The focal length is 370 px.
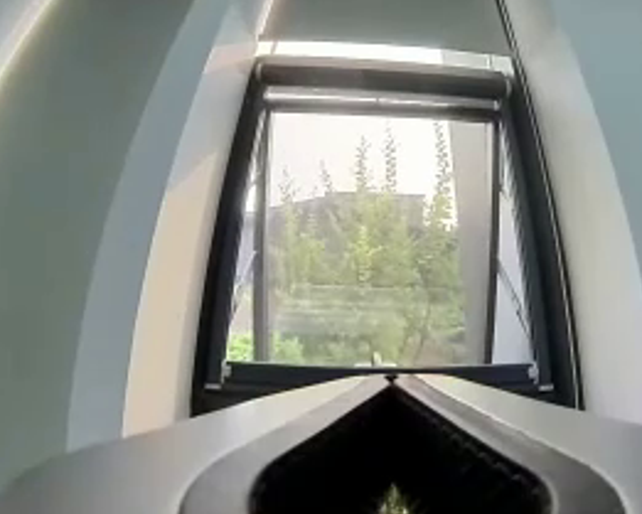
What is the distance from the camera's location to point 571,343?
64.3 centimetres

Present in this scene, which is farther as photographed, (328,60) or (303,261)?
(303,261)

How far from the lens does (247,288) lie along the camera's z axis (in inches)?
41.90

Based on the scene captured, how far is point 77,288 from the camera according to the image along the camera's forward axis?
775 mm

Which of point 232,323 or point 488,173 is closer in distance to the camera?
point 232,323

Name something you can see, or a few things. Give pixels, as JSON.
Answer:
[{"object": "tall black-framed window", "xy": [375, 242]}]

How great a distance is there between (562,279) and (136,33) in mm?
1324

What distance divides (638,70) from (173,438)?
3.313ft

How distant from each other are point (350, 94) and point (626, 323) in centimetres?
84.5

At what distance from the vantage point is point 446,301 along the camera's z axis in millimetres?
1049

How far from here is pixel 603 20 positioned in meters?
0.634

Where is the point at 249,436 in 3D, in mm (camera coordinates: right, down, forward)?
(-17, 41, 85)

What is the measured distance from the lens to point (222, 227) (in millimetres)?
816

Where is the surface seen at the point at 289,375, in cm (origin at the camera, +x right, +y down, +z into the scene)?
(-6.6, 23.4, 74.9)

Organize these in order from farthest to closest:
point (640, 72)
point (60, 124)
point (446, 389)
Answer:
point (60, 124), point (640, 72), point (446, 389)

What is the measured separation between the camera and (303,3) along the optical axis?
96.1 cm

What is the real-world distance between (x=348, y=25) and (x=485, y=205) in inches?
26.17

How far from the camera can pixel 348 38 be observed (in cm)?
90.3
